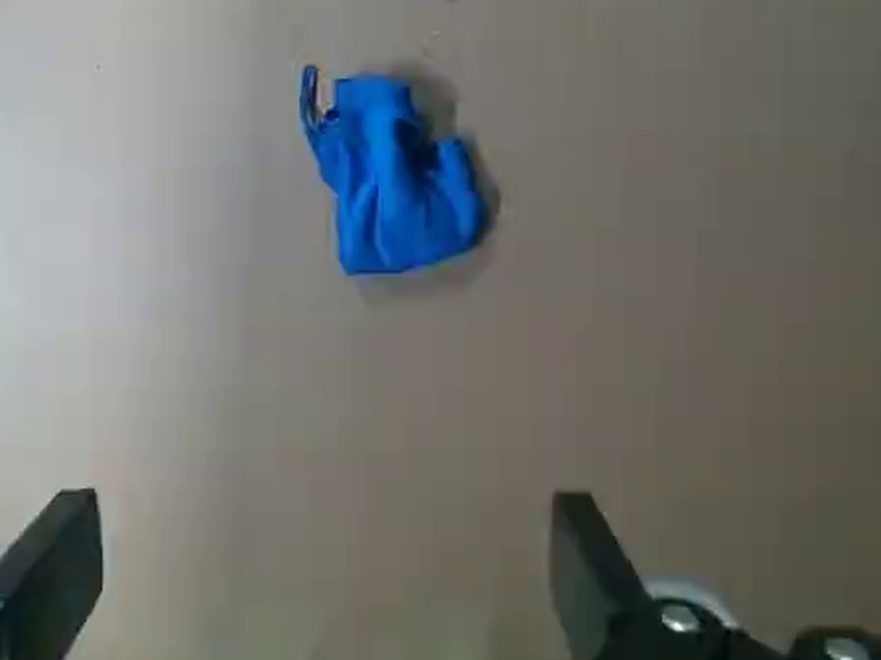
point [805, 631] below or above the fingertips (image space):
below
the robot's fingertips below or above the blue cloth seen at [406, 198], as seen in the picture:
below
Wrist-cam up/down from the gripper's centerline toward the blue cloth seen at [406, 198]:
up
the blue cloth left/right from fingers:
right by 3.1 centimetres
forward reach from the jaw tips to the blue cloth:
38.4 centimetres
